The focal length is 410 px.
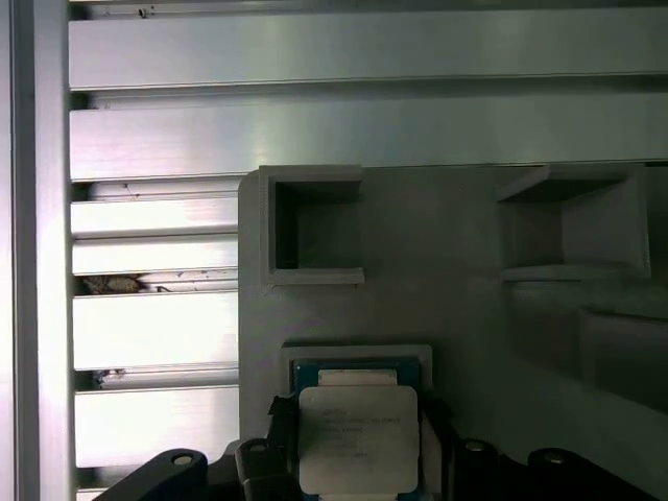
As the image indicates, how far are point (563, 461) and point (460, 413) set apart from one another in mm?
70

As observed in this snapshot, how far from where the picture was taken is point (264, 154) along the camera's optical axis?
0.176m

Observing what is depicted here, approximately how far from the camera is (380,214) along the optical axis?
0.171 meters

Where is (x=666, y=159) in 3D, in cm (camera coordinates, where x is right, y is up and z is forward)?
(14.8, 4.3, 18.1)

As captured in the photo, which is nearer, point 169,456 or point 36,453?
point 169,456

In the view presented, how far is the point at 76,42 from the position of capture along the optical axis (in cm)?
17.6

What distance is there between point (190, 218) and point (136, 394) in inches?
3.02

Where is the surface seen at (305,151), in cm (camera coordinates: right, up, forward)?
(-1.2, 4.4, 17.7)

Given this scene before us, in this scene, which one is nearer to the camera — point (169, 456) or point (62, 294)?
point (169, 456)

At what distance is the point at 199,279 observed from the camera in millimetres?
175

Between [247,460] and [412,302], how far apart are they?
3.66 inches

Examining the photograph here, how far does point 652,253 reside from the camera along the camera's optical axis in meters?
0.172

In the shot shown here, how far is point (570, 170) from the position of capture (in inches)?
5.36

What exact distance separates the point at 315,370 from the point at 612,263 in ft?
0.358

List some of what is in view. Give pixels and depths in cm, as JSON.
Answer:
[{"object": "ribbed aluminium table", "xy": [156, 135], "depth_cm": 17.6}, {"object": "shallow grey plastic nest", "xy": [313, 355], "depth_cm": 15.5}, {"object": "walled grey square pocket", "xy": [313, 229], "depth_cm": 17.0}]

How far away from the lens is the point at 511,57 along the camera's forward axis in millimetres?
181

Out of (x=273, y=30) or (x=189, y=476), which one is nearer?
(x=189, y=476)

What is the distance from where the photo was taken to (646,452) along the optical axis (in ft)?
0.557
